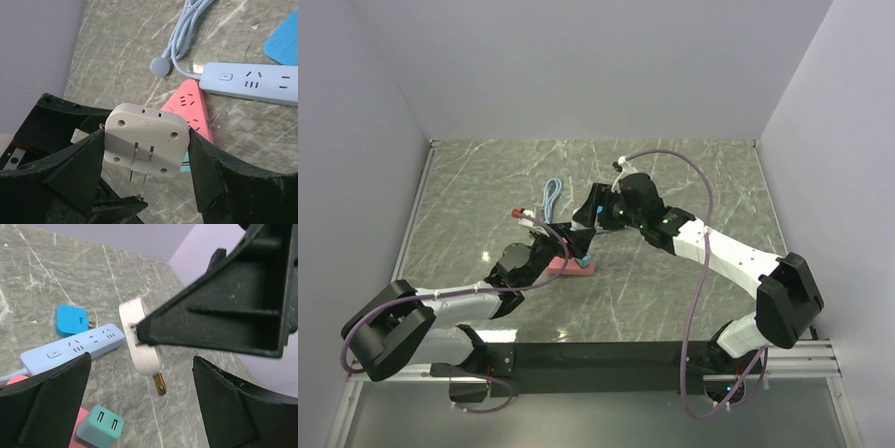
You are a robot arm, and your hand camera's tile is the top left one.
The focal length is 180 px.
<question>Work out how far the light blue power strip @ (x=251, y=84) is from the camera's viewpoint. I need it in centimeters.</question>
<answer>24.0 cm from the camera.</answer>
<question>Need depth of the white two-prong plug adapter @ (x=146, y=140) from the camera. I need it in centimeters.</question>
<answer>13.8 cm.</answer>
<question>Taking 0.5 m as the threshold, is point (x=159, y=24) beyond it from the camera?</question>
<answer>no</answer>
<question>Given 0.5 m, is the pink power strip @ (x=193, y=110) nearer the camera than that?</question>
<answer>yes</answer>
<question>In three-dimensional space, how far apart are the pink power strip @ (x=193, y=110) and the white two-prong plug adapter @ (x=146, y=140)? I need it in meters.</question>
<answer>Somewhere around 0.168 m.</answer>
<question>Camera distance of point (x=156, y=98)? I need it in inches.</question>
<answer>The depth is 14.8 in.</answer>
